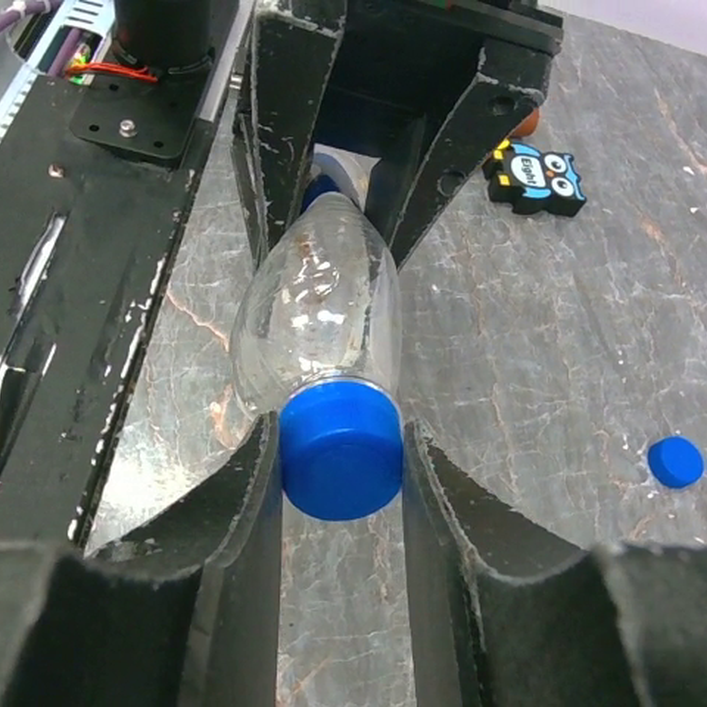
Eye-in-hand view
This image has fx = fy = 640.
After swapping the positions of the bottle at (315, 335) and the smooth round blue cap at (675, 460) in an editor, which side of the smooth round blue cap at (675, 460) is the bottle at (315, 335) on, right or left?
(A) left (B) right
(B)
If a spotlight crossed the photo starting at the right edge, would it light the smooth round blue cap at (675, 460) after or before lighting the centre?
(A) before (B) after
(A)
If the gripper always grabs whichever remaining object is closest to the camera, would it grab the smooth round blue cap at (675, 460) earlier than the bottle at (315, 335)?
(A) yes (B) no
(B)
